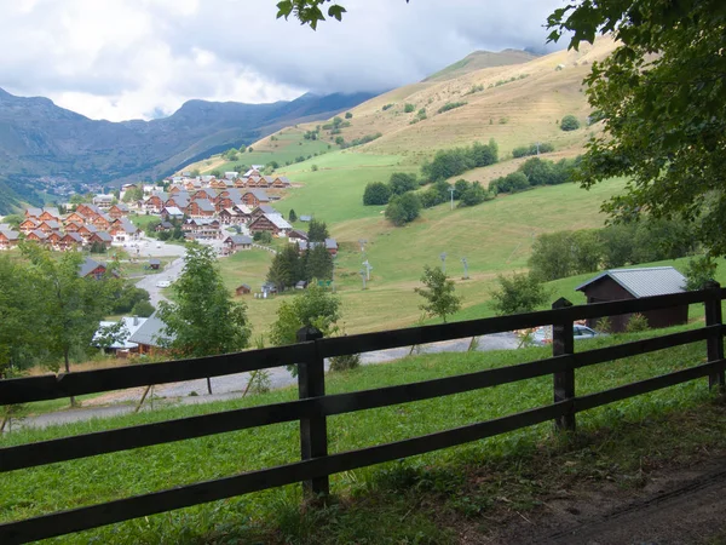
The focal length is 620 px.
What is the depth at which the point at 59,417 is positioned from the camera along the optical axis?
22.8 m

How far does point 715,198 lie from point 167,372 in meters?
13.5

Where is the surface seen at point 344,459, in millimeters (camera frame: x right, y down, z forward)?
(-131, 1306, 4312)

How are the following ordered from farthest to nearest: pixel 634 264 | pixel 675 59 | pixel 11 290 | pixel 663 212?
1. pixel 634 264
2. pixel 11 290
3. pixel 663 212
4. pixel 675 59

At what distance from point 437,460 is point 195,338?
27.7 meters

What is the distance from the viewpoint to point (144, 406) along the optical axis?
23.1 meters

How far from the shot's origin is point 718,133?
9.21 m

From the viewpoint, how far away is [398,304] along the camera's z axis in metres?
75.4

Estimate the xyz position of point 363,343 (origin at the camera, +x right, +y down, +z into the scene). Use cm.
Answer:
(0, 50, 438)

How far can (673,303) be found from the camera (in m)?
6.26

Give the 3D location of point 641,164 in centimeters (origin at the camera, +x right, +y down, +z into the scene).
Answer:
(565, -219, 1250)

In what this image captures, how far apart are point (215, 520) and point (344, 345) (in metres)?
1.45

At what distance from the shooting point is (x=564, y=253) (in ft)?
234

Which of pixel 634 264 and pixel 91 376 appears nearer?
pixel 91 376

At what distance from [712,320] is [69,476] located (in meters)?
7.50

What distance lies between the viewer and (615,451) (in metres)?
5.35

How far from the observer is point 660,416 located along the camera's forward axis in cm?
619

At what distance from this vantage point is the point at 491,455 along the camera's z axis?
5137 mm

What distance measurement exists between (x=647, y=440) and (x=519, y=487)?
1673 mm

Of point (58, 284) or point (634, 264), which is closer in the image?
point (58, 284)

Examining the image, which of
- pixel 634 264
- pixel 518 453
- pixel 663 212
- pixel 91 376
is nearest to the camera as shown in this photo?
pixel 91 376

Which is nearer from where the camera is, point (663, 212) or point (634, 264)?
point (663, 212)

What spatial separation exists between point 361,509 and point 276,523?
0.59 m
